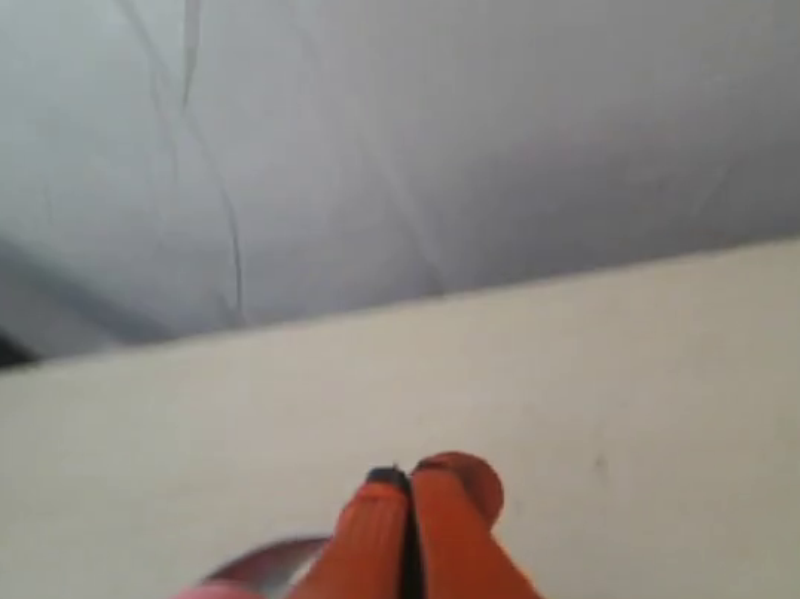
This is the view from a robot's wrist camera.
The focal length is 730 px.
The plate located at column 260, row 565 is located 39.3 cm from the end effector's fingertips.
